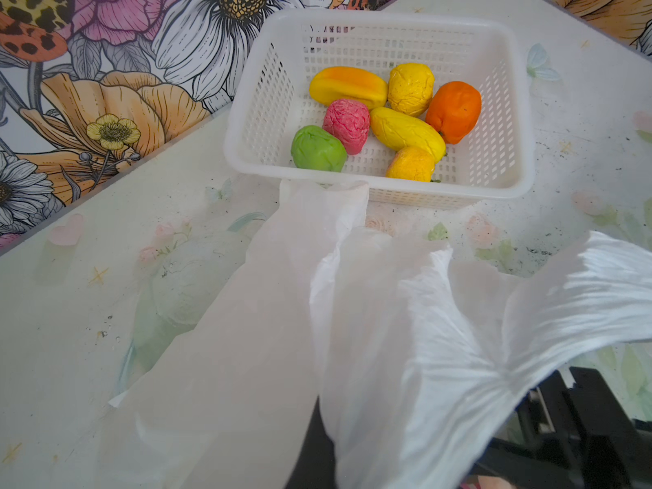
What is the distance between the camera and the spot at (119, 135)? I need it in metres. 0.443 meters
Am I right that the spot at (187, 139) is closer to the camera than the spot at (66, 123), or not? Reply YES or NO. NO
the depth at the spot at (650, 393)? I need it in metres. 0.295 meters
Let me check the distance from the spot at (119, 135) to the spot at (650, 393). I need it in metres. 0.772 meters
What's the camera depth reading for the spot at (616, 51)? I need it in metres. 0.455 meters
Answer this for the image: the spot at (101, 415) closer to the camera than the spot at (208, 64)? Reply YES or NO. YES
